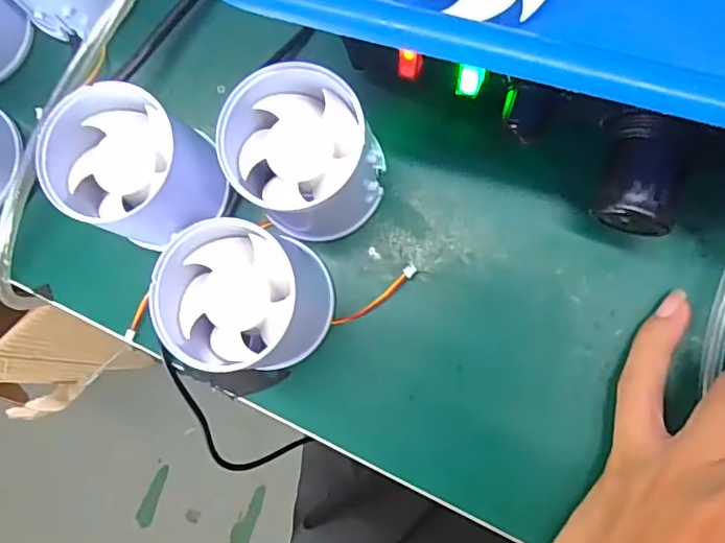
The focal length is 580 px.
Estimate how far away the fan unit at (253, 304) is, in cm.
22.0
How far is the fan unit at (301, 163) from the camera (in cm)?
22.1
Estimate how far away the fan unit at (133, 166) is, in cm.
22.5
